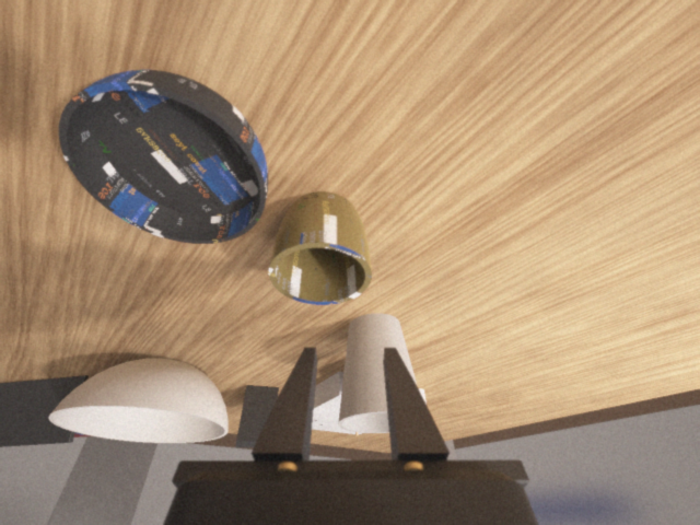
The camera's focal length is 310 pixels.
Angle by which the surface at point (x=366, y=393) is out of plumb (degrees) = 7
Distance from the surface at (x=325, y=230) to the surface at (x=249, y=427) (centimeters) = 33.9
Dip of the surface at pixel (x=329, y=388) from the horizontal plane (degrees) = 90
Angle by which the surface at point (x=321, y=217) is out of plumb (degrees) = 4
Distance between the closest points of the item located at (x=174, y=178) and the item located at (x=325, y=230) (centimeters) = 1.2
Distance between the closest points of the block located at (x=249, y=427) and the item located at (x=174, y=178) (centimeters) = 29.9
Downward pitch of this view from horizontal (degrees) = 40
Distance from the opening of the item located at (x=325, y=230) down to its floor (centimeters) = 4.1
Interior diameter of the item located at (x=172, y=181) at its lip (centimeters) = 7.7
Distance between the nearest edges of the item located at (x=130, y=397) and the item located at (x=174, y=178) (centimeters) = 19.2
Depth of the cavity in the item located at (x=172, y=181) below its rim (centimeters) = 1.7
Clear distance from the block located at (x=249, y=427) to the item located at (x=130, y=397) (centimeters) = 1.5
